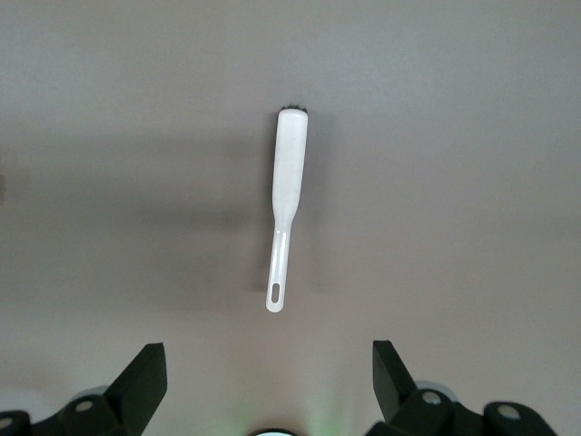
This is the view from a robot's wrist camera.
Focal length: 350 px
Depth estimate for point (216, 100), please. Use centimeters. approximately 48.7 cm
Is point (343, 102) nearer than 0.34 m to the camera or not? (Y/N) N
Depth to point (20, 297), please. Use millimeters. approximately 588 mm
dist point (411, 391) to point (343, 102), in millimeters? approximately 432 mm
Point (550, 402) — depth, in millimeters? approximately 640 mm
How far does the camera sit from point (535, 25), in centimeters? approximately 45.3 cm
